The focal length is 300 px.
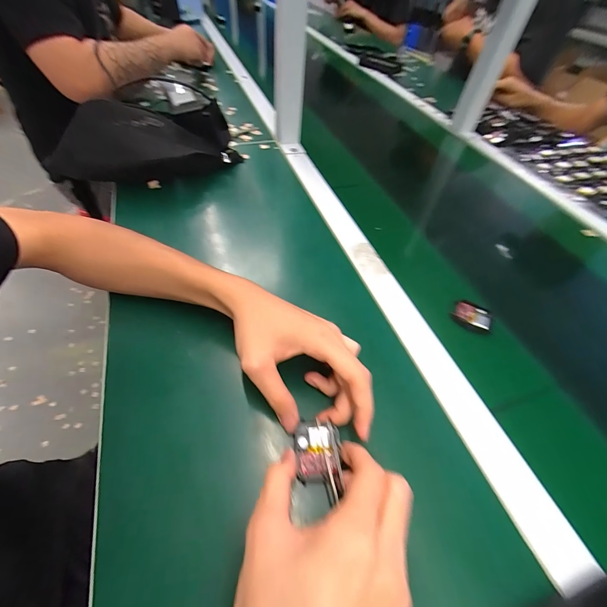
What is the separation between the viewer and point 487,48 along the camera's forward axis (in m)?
0.582

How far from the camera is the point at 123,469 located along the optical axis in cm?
24.3

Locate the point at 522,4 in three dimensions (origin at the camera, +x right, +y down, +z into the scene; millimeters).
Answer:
(381, -522, 523)

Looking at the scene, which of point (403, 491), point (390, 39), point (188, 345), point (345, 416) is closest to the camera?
point (403, 491)

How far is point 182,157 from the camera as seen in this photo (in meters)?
0.462

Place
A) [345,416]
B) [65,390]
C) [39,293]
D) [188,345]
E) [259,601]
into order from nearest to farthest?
[259,601], [345,416], [188,345], [65,390], [39,293]

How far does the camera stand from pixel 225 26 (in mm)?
1741

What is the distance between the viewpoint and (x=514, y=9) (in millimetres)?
531

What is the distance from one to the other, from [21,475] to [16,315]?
112.7 centimetres

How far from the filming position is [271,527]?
0.182 m

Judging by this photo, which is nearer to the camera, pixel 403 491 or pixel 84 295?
pixel 403 491

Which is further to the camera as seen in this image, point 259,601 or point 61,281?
point 61,281

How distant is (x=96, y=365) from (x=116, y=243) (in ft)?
3.238

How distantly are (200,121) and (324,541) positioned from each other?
578 millimetres

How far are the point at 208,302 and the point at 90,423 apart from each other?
37.62 inches

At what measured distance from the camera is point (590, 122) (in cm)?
89.8

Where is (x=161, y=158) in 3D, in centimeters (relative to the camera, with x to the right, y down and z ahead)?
(-21.5, -22.0, 45.3)

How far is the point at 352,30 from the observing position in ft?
4.824

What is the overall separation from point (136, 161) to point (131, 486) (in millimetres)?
434

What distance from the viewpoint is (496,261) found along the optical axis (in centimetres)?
107.5

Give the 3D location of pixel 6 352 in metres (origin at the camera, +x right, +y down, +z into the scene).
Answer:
(-1.077, 0.178, 1.085)

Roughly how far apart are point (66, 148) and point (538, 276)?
125.1 cm

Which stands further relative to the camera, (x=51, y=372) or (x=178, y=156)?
(x=51, y=372)
